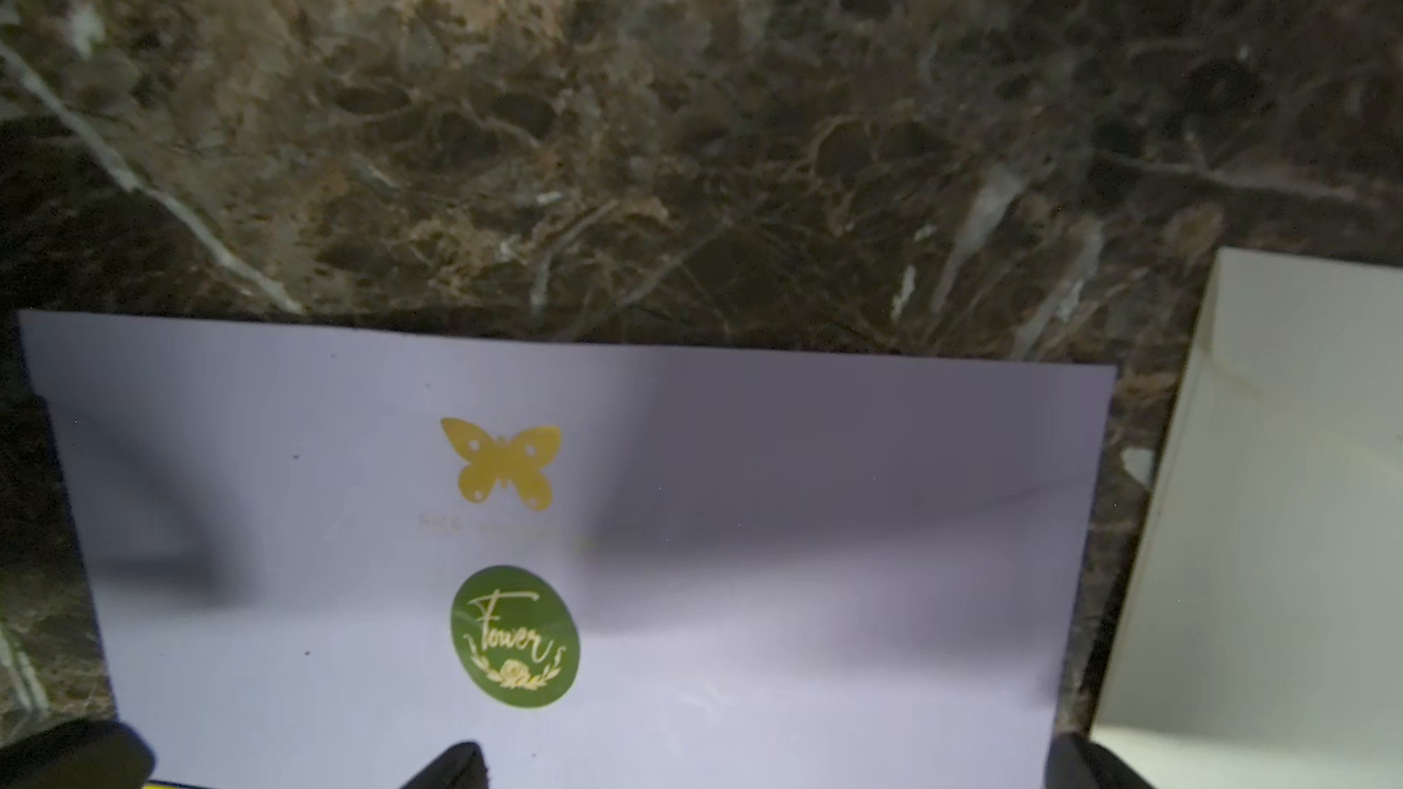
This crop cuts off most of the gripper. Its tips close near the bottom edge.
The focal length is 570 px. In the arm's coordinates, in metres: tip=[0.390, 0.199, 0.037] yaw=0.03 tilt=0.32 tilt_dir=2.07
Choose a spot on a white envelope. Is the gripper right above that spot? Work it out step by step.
White envelope: at (1372, 533)
Where the gripper would land: (787, 684)
Offset right in the image ≈ 0.099 m
Offset up in the image ≈ 0.036 m
Image right, in the arm's axes = (cos(yaw), sin(yaw)) = (cos(0.03), sin(0.03)) = (1.000, 0.030)
Image up, in the arm's axes = (-sin(yaw), cos(yaw)) = (-0.030, 1.000)
Move = offset right × image right + offset up × image up = 0.099 × (1.000, 0.030) + 0.036 × (-0.030, 1.000) = (0.098, 0.039) m
Target = tip + move = (0.390, 0.199) + (0.098, 0.039) = (0.488, 0.238) m
Length of the move = √(0.098² + 0.039²) = 0.105 m
Lined up (within 0.02 m)? 0.105 ≥ 0.02, so no
